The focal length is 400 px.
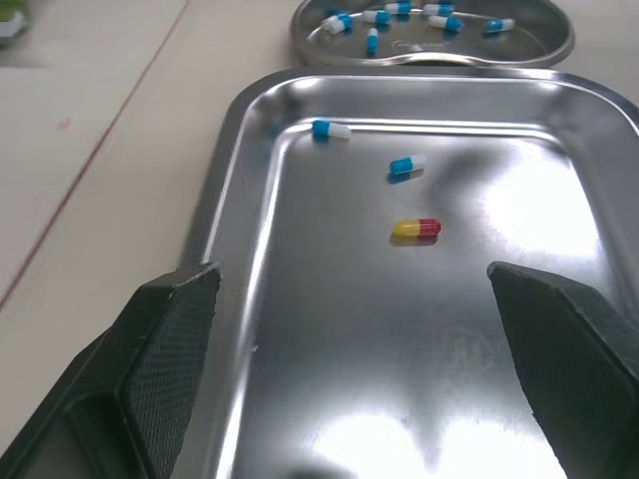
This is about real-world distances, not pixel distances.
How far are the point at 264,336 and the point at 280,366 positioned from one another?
1.4cm

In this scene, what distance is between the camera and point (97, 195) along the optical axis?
207 mm

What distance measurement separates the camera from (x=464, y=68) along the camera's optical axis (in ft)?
0.727

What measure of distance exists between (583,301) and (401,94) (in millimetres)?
180

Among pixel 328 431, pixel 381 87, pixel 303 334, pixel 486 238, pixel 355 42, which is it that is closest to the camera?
pixel 328 431

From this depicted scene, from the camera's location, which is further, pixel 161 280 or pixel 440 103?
pixel 440 103

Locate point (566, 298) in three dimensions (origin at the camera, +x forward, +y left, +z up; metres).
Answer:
(0.071, -0.045, -0.011)

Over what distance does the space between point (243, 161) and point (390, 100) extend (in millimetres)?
93

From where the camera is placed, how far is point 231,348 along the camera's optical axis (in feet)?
0.504

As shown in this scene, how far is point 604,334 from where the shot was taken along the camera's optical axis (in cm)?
6.2

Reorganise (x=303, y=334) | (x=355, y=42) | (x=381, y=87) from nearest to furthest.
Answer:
(x=303, y=334) → (x=381, y=87) → (x=355, y=42)

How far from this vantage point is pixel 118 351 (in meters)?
0.061

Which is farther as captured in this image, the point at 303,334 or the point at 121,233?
the point at 121,233

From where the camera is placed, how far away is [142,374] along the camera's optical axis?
60mm

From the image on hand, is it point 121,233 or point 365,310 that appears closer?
point 365,310

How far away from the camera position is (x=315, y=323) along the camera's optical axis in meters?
0.161

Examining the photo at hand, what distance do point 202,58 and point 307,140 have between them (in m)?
0.117

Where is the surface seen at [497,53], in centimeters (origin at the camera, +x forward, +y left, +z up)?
(26.1, -11.9, 12.4)

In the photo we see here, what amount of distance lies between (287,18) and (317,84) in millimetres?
120

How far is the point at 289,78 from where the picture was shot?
0.222 m

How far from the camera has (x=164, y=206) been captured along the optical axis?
0.198m

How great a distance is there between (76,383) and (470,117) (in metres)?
0.226

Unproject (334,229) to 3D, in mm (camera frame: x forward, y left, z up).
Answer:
(189, -7, 5)
